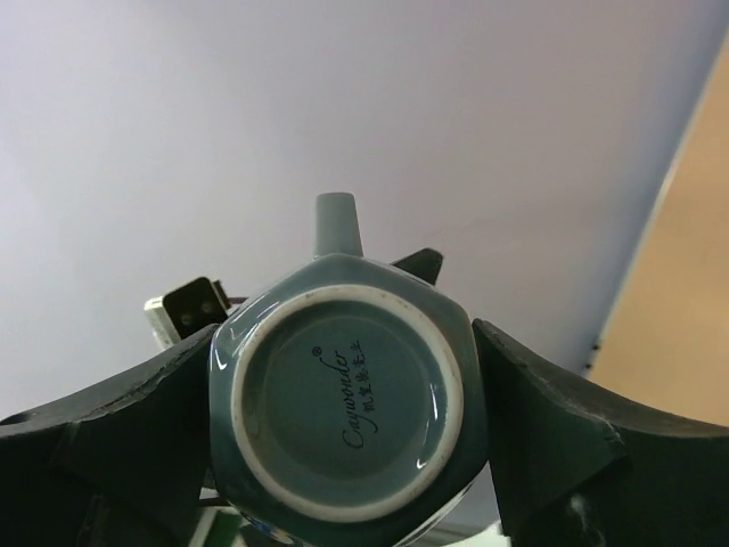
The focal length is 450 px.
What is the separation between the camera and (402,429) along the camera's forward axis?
0.10 meters

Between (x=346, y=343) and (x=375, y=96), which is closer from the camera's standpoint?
(x=346, y=343)

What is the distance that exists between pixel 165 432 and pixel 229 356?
0.02 m

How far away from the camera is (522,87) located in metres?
0.56

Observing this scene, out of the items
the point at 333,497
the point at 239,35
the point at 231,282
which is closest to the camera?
the point at 333,497

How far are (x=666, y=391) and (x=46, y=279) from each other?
2.569 ft

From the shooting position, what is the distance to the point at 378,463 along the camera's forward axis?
0.309 feet

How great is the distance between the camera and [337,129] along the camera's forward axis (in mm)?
570

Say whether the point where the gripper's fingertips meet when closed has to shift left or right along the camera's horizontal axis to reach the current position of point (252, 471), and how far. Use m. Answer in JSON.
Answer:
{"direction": "left", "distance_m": 0.018}

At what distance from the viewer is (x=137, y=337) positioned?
649 mm

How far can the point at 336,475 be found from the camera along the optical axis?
0.307 ft

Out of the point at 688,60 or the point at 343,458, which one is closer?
the point at 343,458

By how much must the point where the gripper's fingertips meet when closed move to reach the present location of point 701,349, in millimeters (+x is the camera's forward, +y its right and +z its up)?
(283, 330, -51)

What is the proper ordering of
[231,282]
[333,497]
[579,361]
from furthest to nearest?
1. [579,361]
2. [231,282]
3. [333,497]

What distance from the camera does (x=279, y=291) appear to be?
103 mm

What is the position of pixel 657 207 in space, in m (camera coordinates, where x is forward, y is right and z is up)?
(0.544, 0.356, 0.084)

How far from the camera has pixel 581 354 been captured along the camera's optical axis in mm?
669

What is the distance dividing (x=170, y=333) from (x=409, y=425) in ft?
0.78

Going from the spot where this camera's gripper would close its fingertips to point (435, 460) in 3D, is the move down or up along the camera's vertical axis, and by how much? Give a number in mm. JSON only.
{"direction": "down", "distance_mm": 19}

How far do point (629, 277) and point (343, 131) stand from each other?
40.7 centimetres

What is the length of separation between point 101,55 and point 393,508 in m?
0.63

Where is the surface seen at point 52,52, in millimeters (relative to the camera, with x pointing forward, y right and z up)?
(533, -375, 268)

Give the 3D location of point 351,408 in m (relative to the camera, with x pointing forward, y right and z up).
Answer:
(0.096, -0.003, -0.028)

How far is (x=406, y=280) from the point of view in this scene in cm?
10.3

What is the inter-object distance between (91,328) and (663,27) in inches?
33.33

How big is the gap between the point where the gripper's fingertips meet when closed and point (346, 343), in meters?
0.05

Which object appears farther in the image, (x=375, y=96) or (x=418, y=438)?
(x=375, y=96)
